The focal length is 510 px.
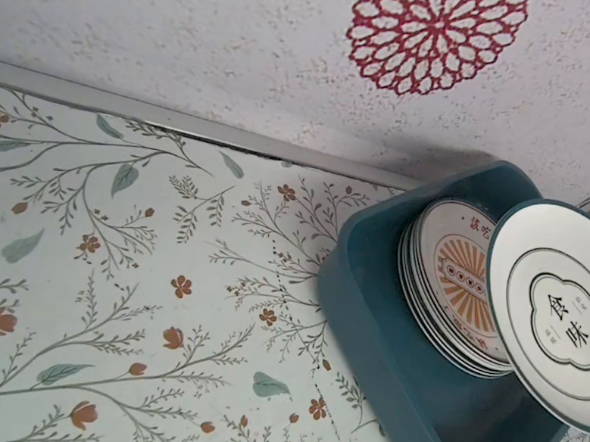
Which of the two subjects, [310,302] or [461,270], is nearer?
[310,302]

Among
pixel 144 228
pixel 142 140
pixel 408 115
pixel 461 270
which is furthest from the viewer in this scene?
pixel 408 115

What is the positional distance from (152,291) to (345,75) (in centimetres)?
26.9

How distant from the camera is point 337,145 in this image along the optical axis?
1.918 ft

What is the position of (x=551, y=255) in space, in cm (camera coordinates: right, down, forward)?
(21.8, 2.8, 40.6)

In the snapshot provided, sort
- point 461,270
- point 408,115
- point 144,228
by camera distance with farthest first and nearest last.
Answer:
point 408,115
point 461,270
point 144,228

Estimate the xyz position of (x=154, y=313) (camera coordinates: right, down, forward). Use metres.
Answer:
(-0.101, 0.065, 0.385)

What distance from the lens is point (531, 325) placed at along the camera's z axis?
1.205 feet

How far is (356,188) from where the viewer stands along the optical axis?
1.821 ft

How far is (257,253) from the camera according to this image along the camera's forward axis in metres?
0.453

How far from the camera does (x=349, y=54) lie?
488 millimetres

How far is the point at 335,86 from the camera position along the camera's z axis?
1.709ft

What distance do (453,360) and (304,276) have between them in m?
0.162

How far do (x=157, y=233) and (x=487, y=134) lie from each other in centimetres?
40.9

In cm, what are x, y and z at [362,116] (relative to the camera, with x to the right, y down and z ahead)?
(7.6, -10.7, 56.2)

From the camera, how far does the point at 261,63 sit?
1.599ft

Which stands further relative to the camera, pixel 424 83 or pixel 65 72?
pixel 424 83

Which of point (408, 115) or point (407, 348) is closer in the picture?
point (407, 348)

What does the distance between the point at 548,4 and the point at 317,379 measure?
0.384 metres

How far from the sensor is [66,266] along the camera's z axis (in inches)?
14.71

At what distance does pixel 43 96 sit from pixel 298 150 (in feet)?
0.778

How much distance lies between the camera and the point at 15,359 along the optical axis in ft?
1.089

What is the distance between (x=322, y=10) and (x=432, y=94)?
16.3 cm
